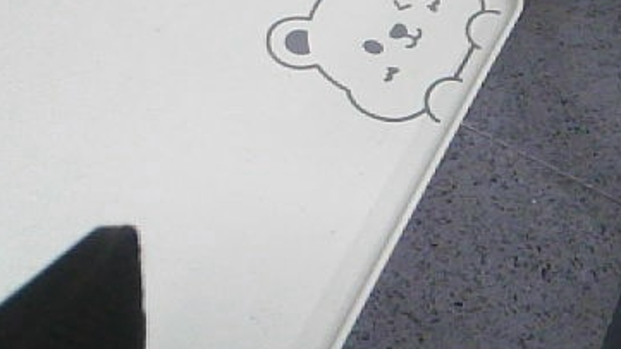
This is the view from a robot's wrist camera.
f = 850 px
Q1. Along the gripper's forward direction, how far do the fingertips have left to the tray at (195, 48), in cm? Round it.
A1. 30 centimetres.

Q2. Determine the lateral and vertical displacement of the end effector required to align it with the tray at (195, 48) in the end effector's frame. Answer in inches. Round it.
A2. Left by 4 inches; down by 3 inches.

